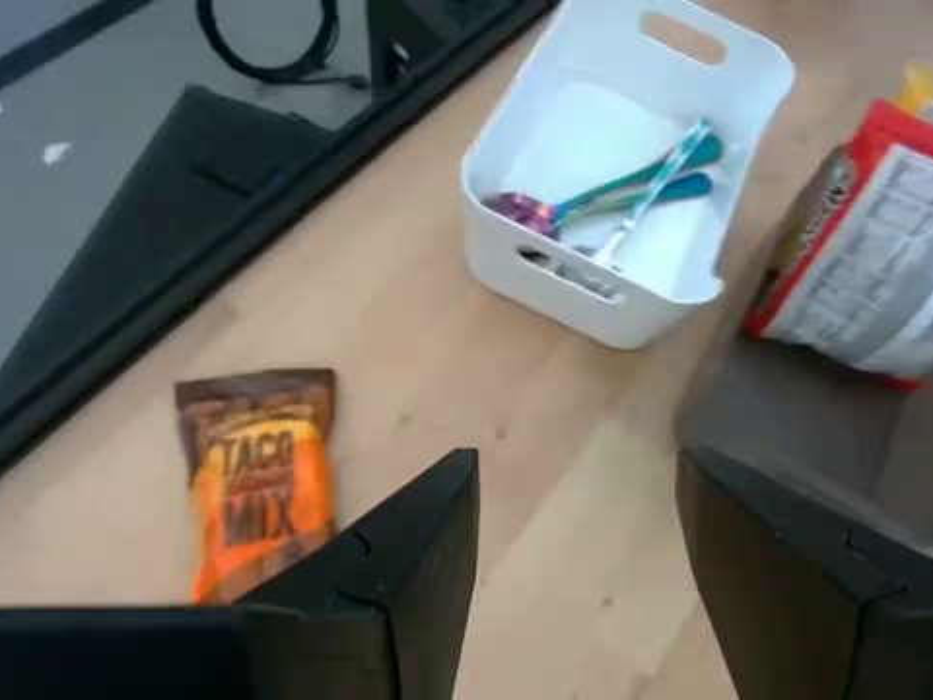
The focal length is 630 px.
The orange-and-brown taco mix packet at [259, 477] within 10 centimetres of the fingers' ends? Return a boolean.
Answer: false
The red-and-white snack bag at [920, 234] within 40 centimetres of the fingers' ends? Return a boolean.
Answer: true
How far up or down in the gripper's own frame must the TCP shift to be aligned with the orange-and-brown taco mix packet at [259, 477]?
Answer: down 9.5 centimetres
